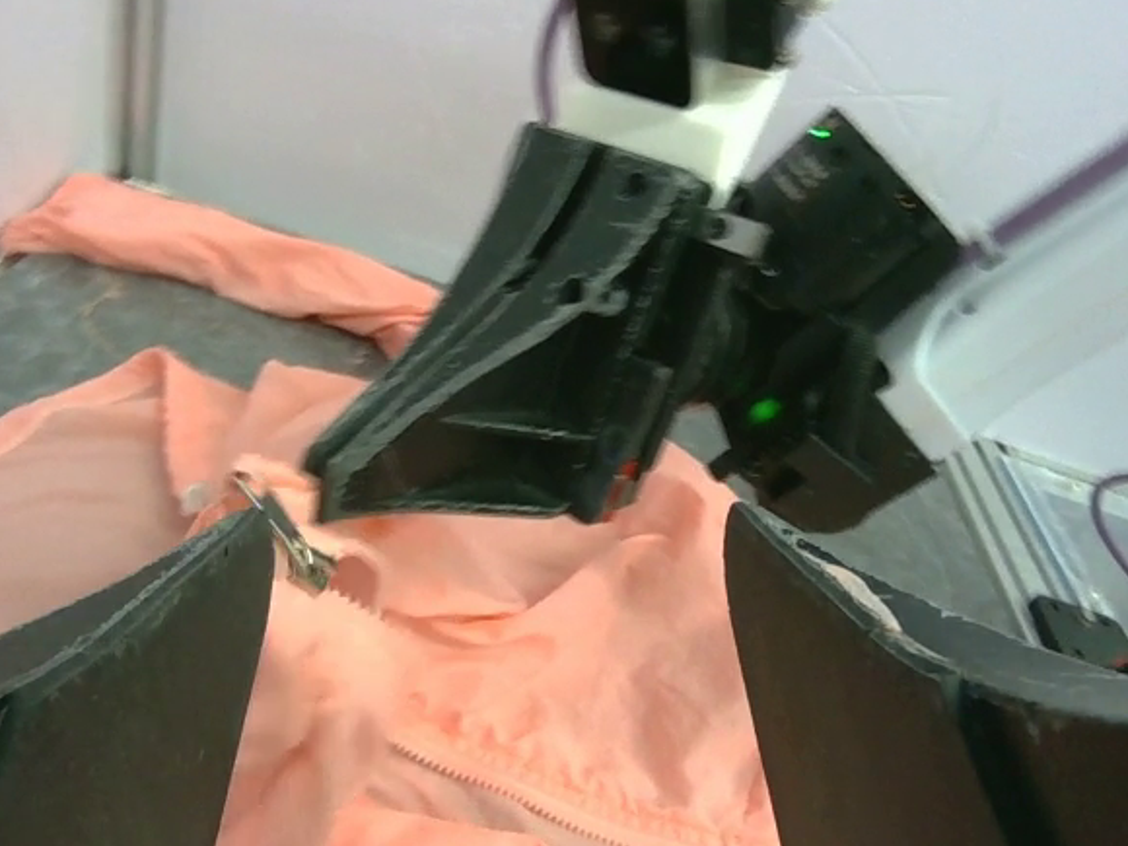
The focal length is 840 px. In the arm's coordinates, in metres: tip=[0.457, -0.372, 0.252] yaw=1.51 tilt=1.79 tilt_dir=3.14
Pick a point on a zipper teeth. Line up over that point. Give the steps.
Zipper teeth: pixel (411, 753)
Where the gripper would land: below the image
Offset right in the image ≈ 0.018 m
Offset up in the image ≈ 0.090 m
Image right, in the arm's axes = (cos(yaw), sin(yaw)) = (cos(1.51), sin(1.51)) = (0.061, 0.998)
Image up, in the arm's axes = (-sin(yaw), cos(yaw)) = (-0.998, 0.061)
Move = offset right × image right + offset up × image up = 0.018 × (0.061, 0.998) + 0.090 × (-0.998, 0.061) = (-0.089, 0.023) m
New position = tip + move = (0.457, -0.372) + (-0.089, 0.023) = (0.368, -0.349) m
Length of the move = √((-0.089)² + 0.023²) = 0.092 m
Lined up to begin with (within 0.02 m)? 0.092 ≥ 0.02, so no
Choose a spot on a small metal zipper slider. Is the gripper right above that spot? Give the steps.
Small metal zipper slider: pixel (308, 563)
Where the gripper would land: below the image
Offset right in the image ≈ -0.033 m
Offset up in the image ≈ 0.023 m
Image right, in the arm's axes = (cos(yaw), sin(yaw)) = (cos(1.51), sin(1.51)) = (0.061, 0.998)
Image up, in the arm's axes = (-sin(yaw), cos(yaw)) = (-0.998, 0.061)
Move = offset right × image right + offset up × image up = -0.033 × (0.061, 0.998) + 0.023 × (-0.998, 0.061) = (-0.025, -0.032) m
New position = tip + move = (0.457, -0.372) + (-0.025, -0.032) = (0.432, -0.404) m
Length of the move = √((-0.025)² + (-0.032)²) = 0.041 m
Lined up (within 0.02 m)? 0.041 ≥ 0.02, so no
